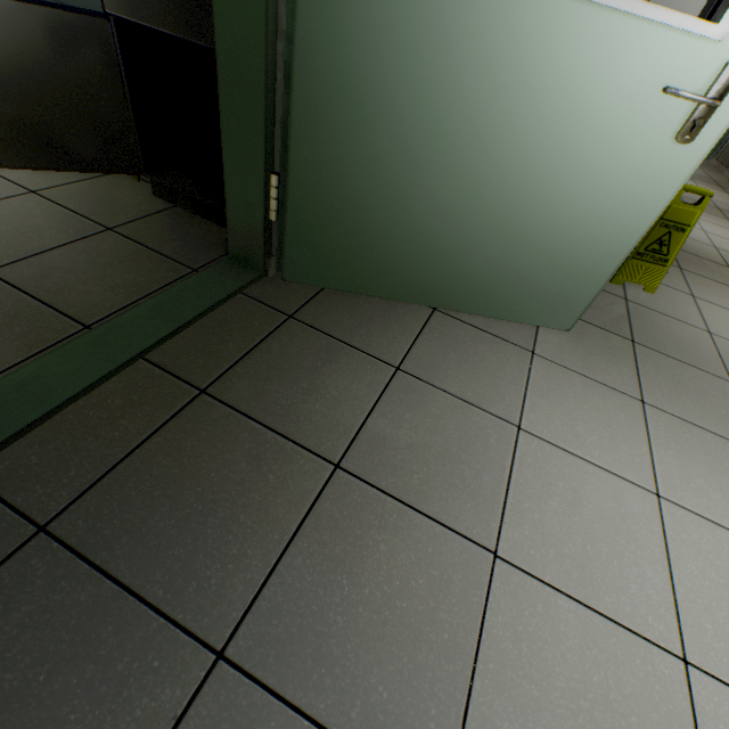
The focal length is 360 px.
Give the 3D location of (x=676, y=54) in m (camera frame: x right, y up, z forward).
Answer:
(0.93, 0.92, 1.08)

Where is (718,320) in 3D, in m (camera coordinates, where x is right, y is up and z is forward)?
(2.29, 0.28, 2.36)

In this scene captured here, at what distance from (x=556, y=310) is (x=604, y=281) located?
22 centimetres

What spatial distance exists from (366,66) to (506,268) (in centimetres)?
92

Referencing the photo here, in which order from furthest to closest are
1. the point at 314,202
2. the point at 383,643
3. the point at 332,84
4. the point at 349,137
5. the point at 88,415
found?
the point at 314,202
the point at 349,137
the point at 332,84
the point at 88,415
the point at 383,643

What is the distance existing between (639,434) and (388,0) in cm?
171

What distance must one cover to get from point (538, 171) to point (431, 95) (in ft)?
1.54

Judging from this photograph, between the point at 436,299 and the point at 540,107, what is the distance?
2.55 ft

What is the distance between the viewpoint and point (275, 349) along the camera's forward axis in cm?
138

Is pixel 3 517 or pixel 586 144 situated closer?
pixel 3 517

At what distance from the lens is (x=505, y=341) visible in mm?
1722

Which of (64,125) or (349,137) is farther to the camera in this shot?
(64,125)

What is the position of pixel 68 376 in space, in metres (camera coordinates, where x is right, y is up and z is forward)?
(-0.88, -0.04, 1.09)

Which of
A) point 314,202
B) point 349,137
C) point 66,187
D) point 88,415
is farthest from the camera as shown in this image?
point 66,187

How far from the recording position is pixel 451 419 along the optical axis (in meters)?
1.31

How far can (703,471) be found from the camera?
139cm

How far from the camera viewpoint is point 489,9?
1.02m

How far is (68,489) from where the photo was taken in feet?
2.96

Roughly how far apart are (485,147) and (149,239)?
1.51 m

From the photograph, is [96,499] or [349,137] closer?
[96,499]

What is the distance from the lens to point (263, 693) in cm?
72

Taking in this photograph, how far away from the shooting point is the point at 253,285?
5.35 feet

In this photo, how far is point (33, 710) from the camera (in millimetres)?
643
